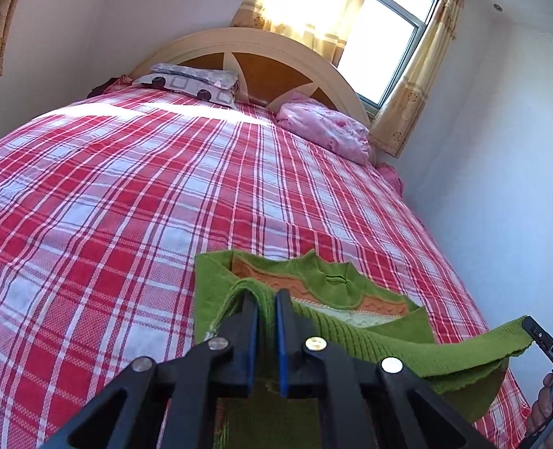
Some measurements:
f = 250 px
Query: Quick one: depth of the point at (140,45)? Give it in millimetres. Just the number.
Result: 1193
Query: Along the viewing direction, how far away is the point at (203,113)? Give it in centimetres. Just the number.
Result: 93.1
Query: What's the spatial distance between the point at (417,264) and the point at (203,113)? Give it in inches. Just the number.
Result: 38.0
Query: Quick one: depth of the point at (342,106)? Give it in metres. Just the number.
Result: 1.533
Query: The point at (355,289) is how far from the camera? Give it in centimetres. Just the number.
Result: 39.4
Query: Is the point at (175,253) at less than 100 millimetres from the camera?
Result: No.
